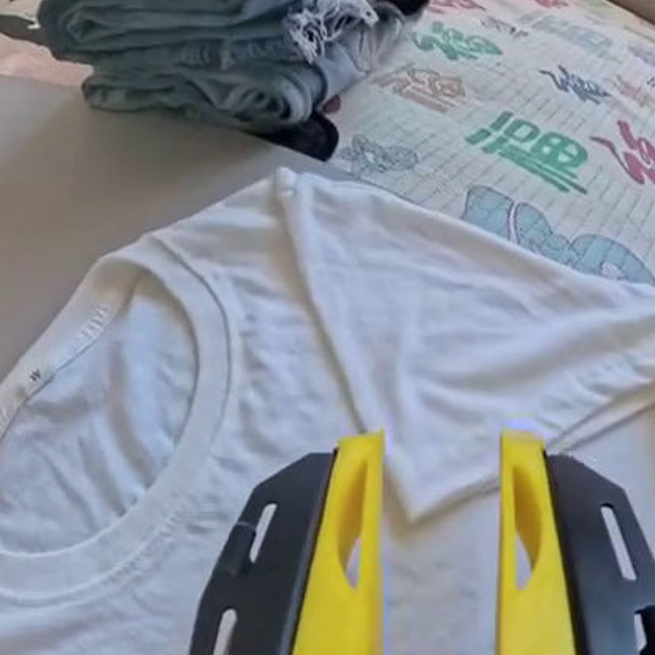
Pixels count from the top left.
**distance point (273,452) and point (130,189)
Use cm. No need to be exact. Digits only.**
24

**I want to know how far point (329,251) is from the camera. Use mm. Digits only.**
273

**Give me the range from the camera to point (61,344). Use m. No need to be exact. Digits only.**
0.24

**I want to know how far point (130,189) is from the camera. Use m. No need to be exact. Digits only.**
0.33

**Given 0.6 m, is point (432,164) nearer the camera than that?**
Yes.

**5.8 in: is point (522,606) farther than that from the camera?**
No.

